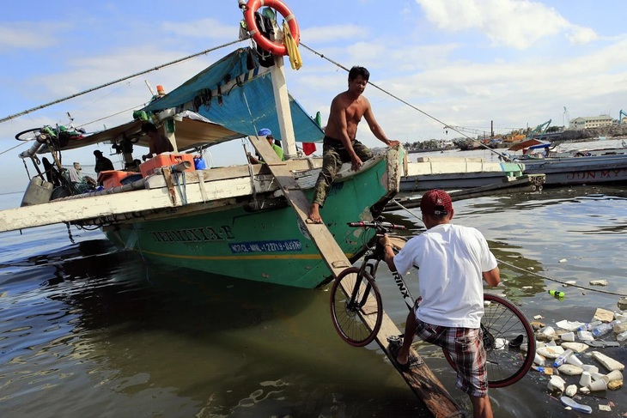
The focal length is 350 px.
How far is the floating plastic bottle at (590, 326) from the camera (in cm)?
410.5
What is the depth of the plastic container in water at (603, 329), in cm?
400.0
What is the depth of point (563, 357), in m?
3.526
